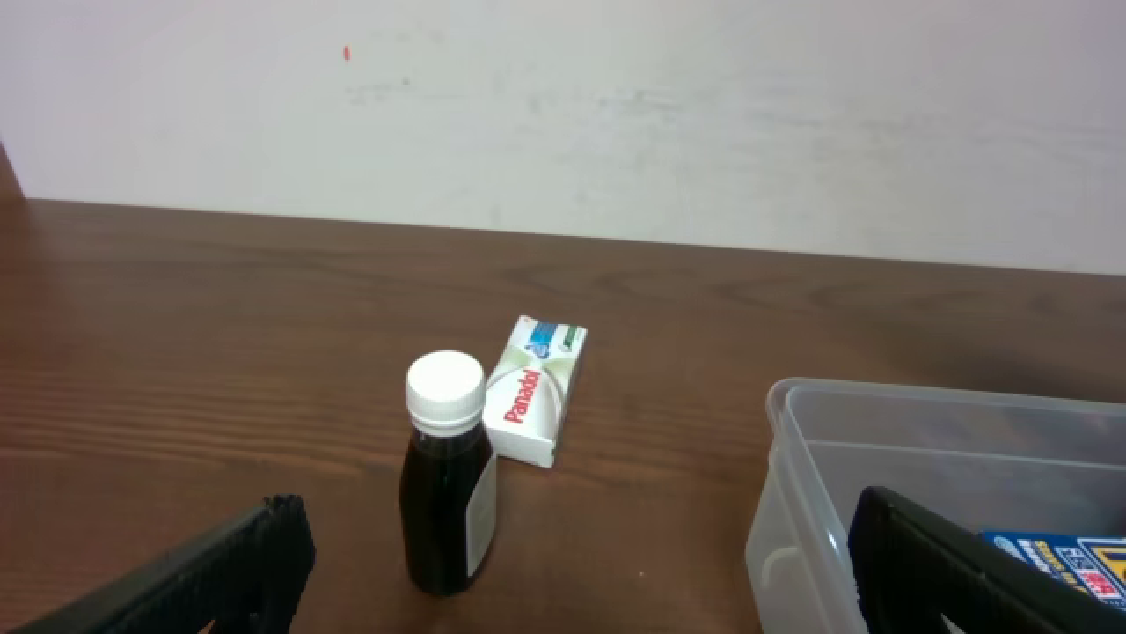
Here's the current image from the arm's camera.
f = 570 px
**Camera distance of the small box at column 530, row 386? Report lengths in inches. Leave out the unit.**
13.7

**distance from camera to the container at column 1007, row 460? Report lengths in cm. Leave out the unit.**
26.5

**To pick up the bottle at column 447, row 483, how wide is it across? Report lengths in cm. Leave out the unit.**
4.0

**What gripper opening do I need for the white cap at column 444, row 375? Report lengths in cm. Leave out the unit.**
2.9

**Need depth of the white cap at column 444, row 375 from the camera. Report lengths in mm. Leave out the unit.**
218

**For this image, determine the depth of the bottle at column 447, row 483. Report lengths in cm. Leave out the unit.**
22.3

